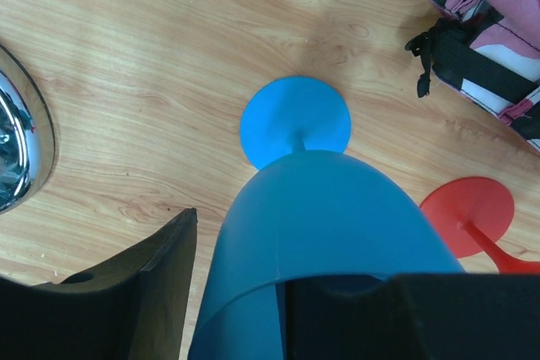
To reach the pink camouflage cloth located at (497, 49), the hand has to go right.
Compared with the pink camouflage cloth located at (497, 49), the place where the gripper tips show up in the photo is lower.
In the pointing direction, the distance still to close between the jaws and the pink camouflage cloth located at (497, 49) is 8.8 centimeters.
